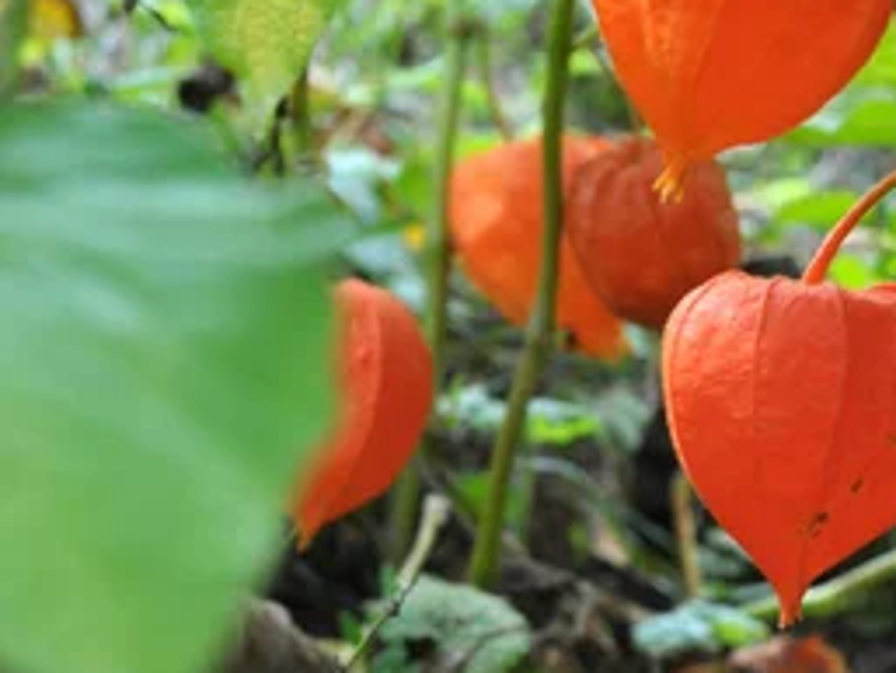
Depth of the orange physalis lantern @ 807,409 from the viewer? Roughly 22.1 inches
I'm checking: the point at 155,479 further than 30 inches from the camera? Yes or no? No
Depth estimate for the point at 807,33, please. Roughly 22.3 inches
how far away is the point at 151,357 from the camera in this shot Roughly 14.6 inches
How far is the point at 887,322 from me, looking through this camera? Roughly 22.5 inches
